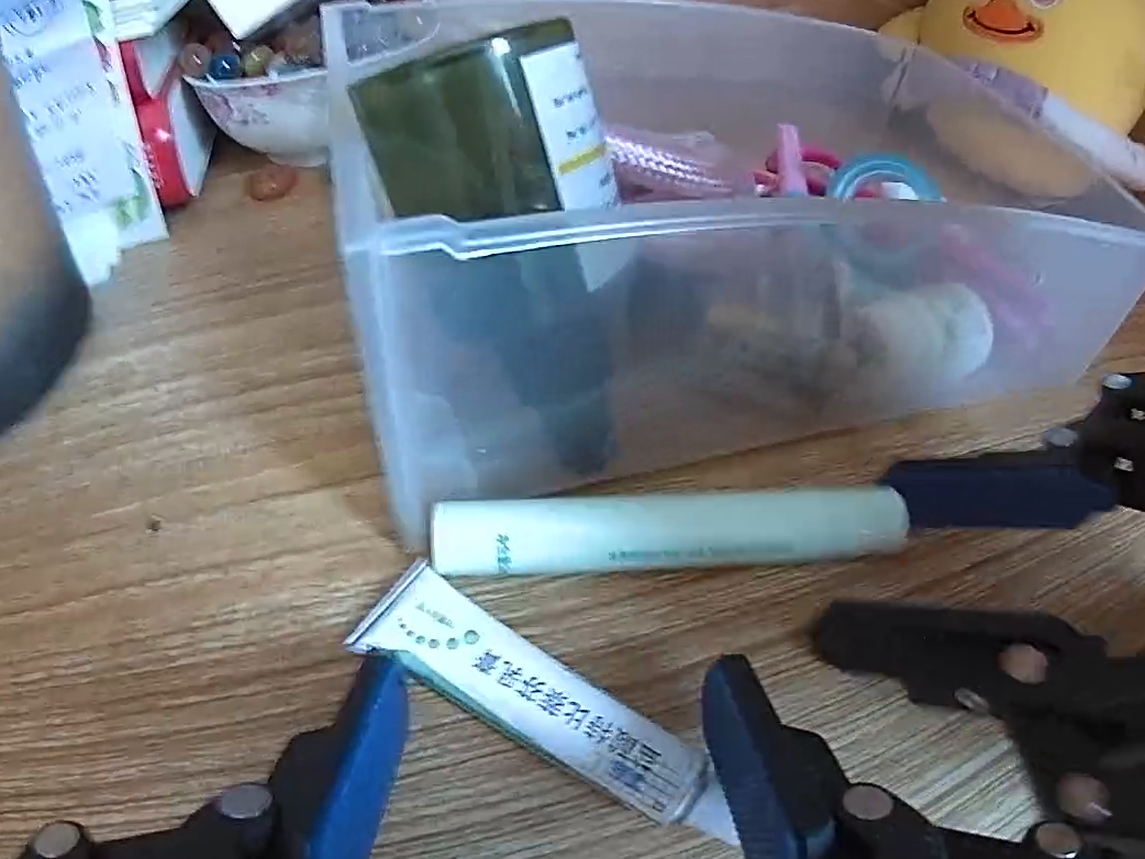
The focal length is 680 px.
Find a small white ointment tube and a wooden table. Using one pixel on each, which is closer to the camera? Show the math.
Small white ointment tube: pixel (545, 709), depth ≈ 12.0 cm
Wooden table: pixel (117, 472), depth ≈ 15.1 cm
Depths: 12.0 < 15.1
Closer to the camera: small white ointment tube
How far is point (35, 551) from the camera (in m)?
0.135
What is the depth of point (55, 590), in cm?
13.0
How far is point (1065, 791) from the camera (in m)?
0.073
